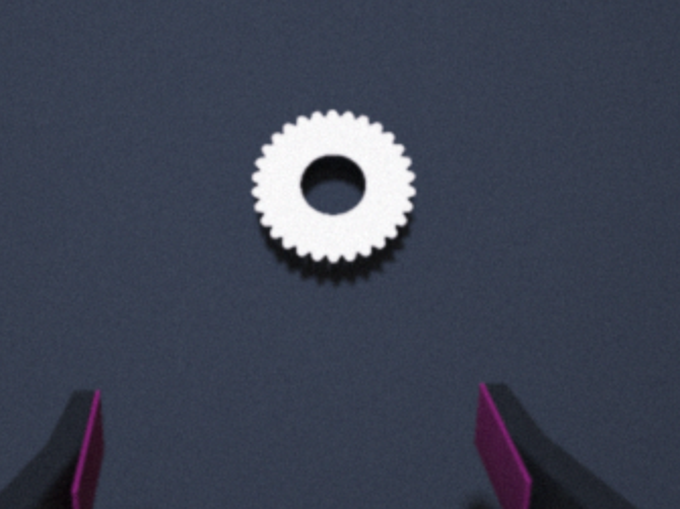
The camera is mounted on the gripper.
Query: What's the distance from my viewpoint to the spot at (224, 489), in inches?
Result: approximately 8.2 in
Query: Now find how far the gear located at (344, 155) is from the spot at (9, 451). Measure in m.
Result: approximately 0.100 m
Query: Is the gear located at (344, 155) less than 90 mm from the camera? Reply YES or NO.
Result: NO
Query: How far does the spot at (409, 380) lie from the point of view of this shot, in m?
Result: approximately 0.217 m
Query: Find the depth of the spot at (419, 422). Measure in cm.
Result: approximately 21.4 cm
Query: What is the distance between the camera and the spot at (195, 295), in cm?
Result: approximately 22.1 cm
